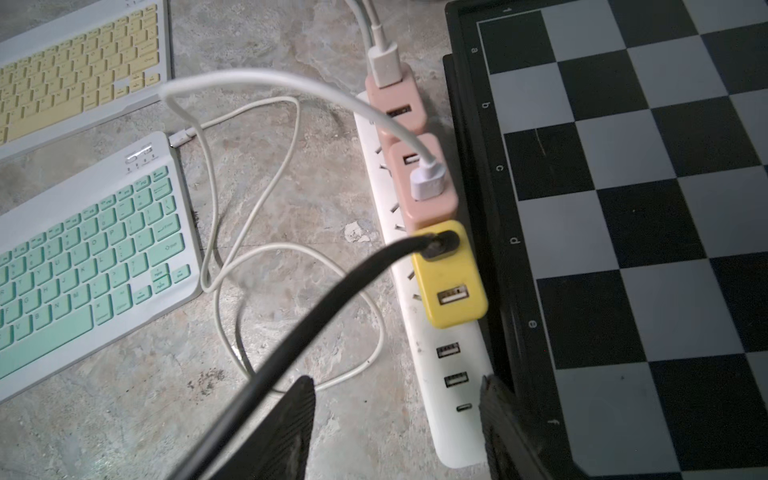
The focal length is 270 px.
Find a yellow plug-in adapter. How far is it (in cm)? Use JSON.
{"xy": [454, 299], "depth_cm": 11.3}
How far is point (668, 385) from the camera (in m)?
0.12
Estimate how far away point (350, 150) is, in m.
0.21
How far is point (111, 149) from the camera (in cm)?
24.8
